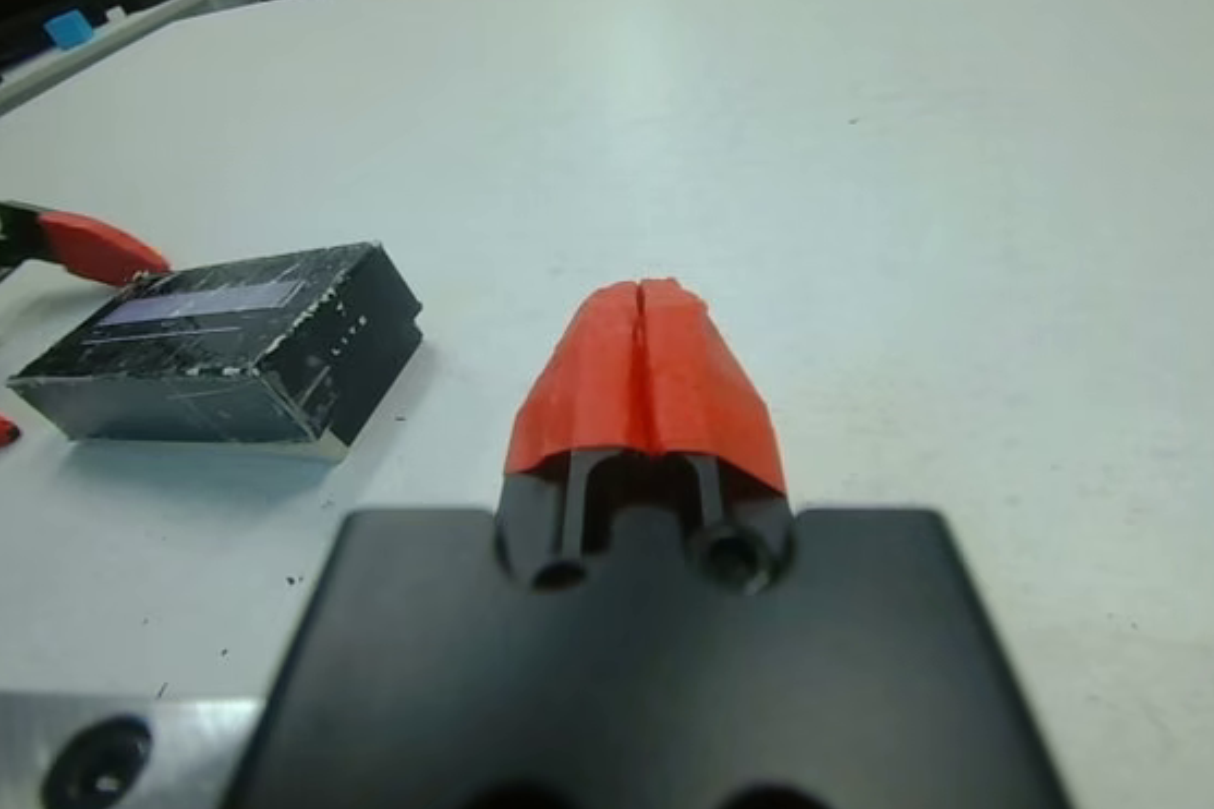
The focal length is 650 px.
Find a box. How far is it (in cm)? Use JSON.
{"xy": [223, 373], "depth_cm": 15.3}
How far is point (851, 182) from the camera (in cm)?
20.2
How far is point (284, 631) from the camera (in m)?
0.135
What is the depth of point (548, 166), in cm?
25.9
